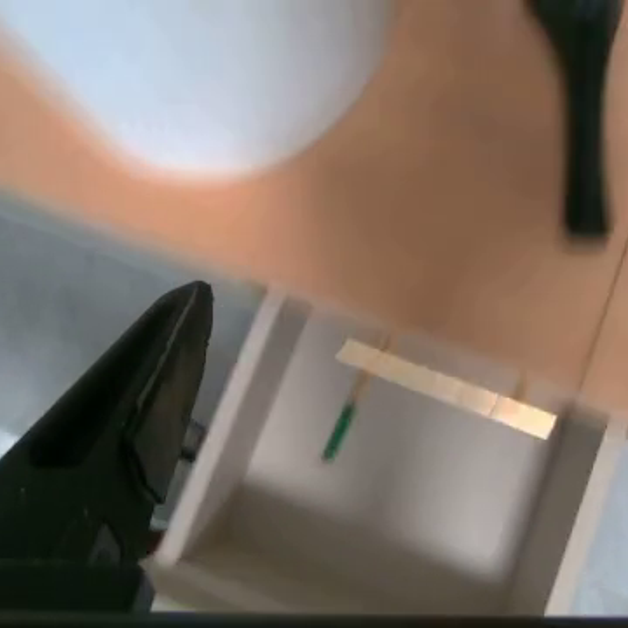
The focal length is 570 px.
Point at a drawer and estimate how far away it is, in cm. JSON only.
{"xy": [438, 524], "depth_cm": 64.8}
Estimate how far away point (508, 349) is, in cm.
26.9
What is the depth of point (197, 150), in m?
0.269
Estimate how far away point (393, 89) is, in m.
0.288
